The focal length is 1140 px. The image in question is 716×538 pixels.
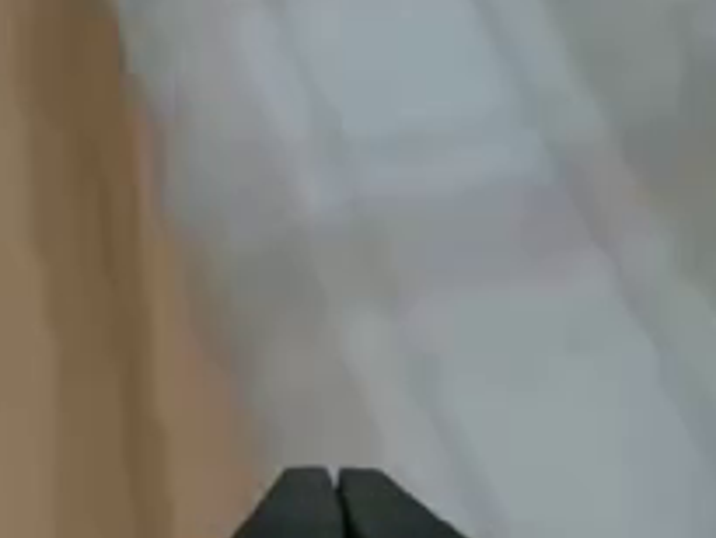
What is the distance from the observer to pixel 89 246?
21.6 centimetres

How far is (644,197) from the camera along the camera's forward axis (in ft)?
0.625

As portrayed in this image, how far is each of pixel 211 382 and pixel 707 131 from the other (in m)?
0.093

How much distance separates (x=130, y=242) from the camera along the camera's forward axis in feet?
0.702

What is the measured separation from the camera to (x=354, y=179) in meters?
0.204

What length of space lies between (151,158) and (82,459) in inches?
2.41

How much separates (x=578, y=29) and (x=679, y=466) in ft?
0.272

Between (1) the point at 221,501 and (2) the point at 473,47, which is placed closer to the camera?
(1) the point at 221,501

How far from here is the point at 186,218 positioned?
0.210 meters

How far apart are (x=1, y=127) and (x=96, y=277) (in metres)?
0.048

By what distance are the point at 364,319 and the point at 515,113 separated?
0.152 ft

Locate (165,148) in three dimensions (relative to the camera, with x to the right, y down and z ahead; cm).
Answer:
(-3.8, -2.3, 21.9)

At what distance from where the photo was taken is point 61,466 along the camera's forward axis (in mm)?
195

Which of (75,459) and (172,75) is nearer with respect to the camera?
(75,459)

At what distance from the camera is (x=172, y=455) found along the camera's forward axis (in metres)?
0.191

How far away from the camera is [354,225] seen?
200 mm

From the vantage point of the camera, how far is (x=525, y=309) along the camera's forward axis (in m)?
0.185

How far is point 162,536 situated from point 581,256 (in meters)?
0.082

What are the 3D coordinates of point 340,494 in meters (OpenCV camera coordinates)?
(-0.002, 0.019, 0.097)

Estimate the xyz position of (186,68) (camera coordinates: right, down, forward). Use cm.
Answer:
(-3.5, -4.0, 22.6)
